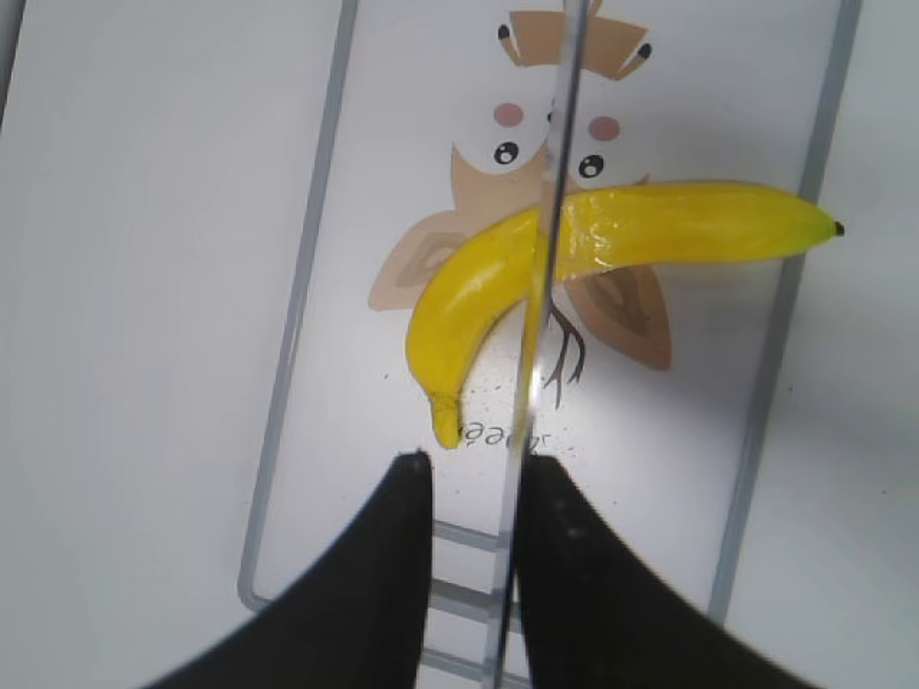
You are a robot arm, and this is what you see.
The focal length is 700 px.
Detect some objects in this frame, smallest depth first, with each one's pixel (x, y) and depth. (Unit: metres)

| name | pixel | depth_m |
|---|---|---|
| yellow banana | [602, 230] | 0.283 |
| white tray with grey border | [434, 125] | 0.327 |

